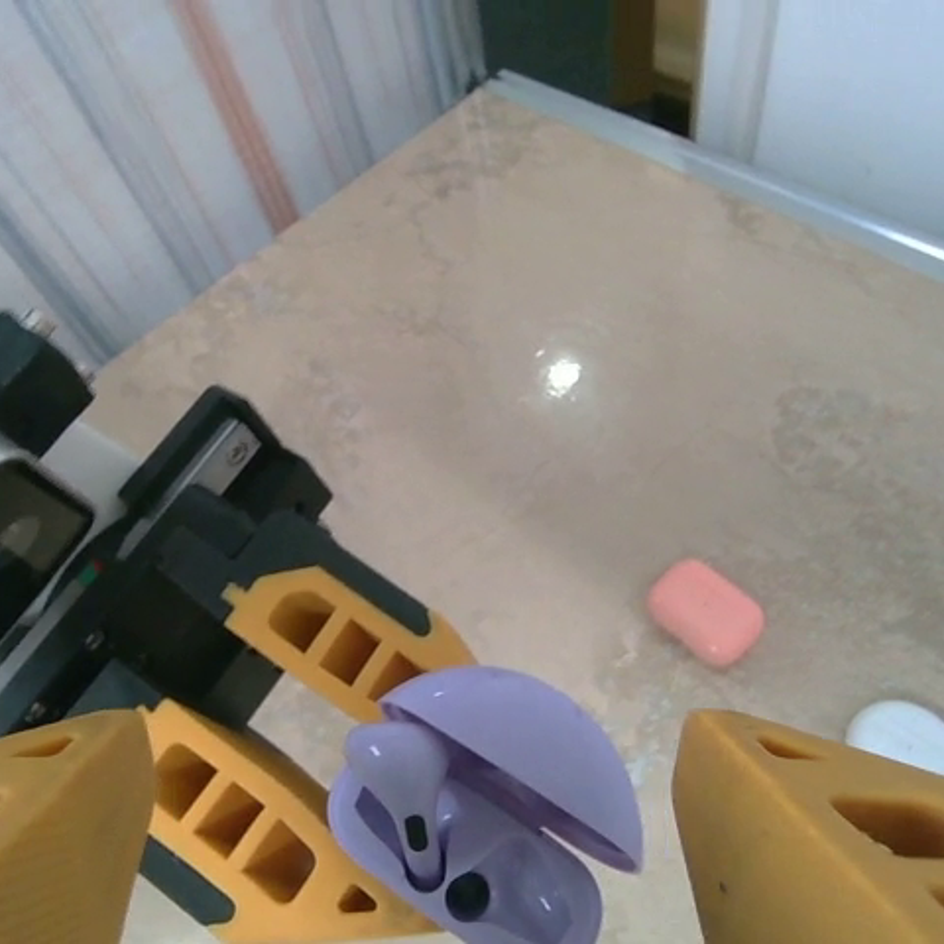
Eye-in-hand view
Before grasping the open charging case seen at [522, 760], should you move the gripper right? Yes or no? yes
